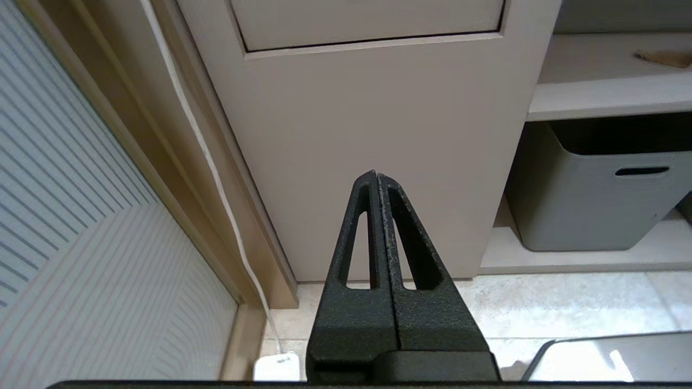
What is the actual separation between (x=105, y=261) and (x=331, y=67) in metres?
0.335

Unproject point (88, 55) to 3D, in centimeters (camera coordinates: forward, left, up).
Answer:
(33.9, 25.0, 14.0)

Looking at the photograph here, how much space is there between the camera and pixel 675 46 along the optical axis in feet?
1.749

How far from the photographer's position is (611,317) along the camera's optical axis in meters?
0.712

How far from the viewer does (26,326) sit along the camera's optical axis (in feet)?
0.952

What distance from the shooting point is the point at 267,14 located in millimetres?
389

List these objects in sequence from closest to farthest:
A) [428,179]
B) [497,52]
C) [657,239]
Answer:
[497,52], [428,179], [657,239]

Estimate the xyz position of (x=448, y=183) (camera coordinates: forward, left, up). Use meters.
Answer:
(0.562, -0.165, 0.025)

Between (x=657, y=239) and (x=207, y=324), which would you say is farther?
(x=657, y=239)

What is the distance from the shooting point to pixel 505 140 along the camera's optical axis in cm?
49.2

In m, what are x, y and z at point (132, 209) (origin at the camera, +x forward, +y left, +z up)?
(0.419, 0.256, -0.012)

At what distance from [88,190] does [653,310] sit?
39.15 inches

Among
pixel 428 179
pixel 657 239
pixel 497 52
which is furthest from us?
pixel 657 239

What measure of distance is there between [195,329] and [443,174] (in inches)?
18.17

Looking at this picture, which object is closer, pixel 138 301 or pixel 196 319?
pixel 138 301

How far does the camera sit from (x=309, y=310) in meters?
0.800

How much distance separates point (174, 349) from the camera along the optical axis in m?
0.496

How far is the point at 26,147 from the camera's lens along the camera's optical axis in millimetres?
296

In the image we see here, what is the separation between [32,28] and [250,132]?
24.6 cm

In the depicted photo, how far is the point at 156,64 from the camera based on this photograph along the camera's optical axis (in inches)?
14.57

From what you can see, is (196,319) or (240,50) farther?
(196,319)

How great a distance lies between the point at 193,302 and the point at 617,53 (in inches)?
30.45

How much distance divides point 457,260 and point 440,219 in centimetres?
15.2
